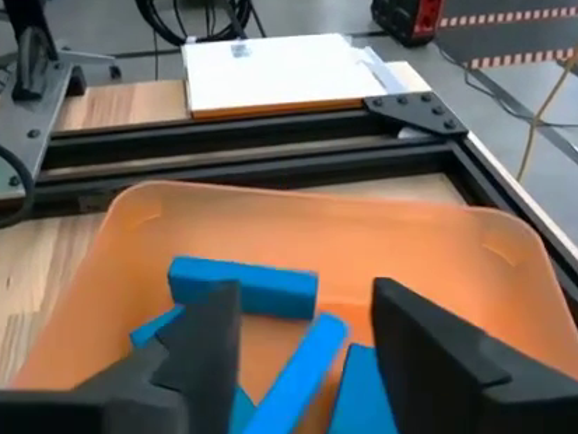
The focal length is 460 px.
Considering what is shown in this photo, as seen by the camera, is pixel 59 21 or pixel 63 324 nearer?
pixel 63 324

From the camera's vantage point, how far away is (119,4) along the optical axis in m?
2.85

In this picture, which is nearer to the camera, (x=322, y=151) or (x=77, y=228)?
(x=77, y=228)

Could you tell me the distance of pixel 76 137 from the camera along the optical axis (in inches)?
13.09

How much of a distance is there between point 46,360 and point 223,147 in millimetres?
224

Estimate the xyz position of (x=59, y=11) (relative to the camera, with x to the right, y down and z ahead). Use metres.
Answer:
(-1.428, -1.276, 2.745)

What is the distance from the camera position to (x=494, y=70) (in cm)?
245.2

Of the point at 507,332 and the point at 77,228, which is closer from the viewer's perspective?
the point at 507,332

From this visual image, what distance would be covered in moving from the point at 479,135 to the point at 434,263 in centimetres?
193.2

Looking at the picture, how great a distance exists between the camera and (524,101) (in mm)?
2221

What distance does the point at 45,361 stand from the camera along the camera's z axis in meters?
0.16

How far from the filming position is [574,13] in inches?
119.36

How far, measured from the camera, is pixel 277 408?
157 mm

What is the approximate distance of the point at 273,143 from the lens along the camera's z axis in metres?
0.36

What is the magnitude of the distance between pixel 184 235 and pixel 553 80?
266.5cm

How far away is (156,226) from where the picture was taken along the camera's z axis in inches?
8.84

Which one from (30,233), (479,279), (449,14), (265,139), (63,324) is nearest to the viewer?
(63,324)

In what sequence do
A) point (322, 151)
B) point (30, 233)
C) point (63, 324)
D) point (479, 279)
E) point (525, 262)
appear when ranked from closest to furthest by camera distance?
point (63, 324) → point (525, 262) → point (479, 279) → point (30, 233) → point (322, 151)

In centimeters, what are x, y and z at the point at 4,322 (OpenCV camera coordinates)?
(-15.2, 5.7, 23.3)

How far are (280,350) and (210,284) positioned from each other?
1.85 inches

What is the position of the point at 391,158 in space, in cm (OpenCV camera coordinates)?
(7.2, -4.1, 33.0)

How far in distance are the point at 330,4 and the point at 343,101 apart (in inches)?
117.31

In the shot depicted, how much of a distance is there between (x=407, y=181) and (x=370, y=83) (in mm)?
114
